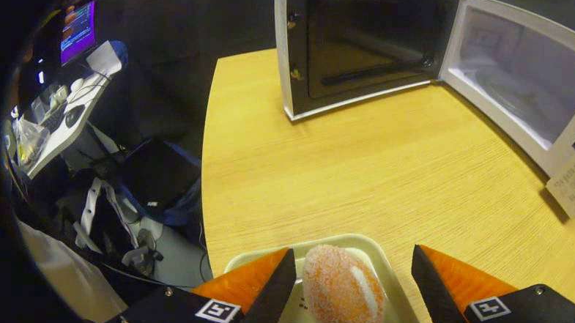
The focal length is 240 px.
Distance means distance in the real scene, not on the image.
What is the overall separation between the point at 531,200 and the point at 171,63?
1.29 meters

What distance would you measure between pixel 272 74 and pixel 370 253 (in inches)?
16.60

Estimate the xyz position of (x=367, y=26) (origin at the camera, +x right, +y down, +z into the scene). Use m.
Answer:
(0.094, -0.208, 0.253)

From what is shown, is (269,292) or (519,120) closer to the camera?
(269,292)

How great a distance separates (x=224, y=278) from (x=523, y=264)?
28.6cm

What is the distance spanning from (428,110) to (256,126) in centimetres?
27.9

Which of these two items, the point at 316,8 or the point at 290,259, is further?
the point at 316,8

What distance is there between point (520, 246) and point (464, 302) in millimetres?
202

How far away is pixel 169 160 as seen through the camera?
2.530 ft

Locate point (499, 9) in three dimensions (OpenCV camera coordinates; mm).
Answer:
(307, -282, 175)

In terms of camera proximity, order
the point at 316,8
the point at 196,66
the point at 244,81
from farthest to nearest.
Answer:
the point at 196,66 > the point at 244,81 > the point at 316,8

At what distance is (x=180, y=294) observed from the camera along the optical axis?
0.270 feet

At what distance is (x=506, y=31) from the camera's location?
21.3cm

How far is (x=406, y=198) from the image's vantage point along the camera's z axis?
22.5 centimetres

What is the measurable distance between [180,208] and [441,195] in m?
0.71

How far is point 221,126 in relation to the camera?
0.36m

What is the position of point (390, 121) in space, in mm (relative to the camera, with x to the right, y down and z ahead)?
(150, -68, 317)

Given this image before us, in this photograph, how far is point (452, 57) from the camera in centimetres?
33.1

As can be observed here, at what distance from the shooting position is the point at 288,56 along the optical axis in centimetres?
25.0

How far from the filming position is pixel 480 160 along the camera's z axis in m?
0.24

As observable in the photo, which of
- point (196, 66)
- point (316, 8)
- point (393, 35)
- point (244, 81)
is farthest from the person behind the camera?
point (196, 66)

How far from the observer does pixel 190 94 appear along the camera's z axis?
3.480 feet

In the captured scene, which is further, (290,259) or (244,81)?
(244,81)
